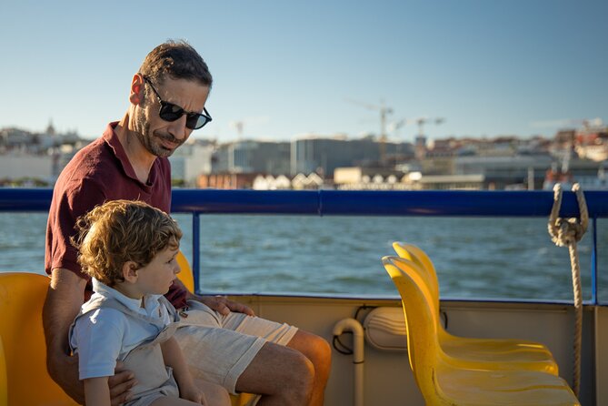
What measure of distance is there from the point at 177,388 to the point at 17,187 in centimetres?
143

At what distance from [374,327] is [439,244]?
1391 inches

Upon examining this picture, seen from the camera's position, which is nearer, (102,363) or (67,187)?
(102,363)

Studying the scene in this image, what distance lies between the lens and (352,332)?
8.76 ft

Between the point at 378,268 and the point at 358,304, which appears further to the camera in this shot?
the point at 378,268

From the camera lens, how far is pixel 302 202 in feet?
8.80

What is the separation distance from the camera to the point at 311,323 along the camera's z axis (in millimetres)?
2729

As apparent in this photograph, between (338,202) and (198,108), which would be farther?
(338,202)

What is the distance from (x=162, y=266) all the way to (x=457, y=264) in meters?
27.5

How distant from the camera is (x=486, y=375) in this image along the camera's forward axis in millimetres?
2291

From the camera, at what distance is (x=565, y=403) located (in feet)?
6.55

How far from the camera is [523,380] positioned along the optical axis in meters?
2.21

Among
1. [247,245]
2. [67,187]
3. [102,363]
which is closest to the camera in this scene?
[102,363]

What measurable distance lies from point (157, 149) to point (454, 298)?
4.06 ft

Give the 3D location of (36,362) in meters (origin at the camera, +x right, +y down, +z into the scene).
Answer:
(-0.65, 0.39, 1.86)

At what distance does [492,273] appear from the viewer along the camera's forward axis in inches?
985

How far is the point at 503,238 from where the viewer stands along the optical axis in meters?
41.9

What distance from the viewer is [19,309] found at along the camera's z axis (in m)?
1.78

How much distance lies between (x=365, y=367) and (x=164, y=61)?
1313mm

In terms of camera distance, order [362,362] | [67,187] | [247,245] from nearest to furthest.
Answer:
[67,187], [362,362], [247,245]

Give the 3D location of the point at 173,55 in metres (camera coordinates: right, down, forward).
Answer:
(-0.34, -0.38, 1.97)

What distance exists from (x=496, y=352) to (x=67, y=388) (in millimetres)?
1428

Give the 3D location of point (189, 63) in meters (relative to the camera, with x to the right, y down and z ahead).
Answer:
(-0.30, -0.36, 1.99)
